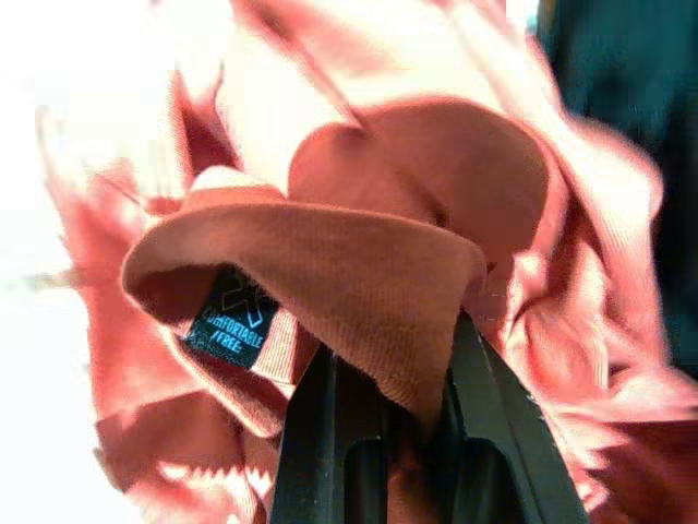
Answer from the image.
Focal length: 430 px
Can you tell how far the spot at (527, 249) is from the camera?
The camera is separated from the spot at (527, 249) by 0.108 meters.
Quick one: depth of the spot at (613, 193)?
The spot at (613, 193) sits 0.103 meters from the camera.
Need depth of the spot at (255, 137) from the camera.
The spot at (255, 137) appears at a camera distance of 0.103 meters.
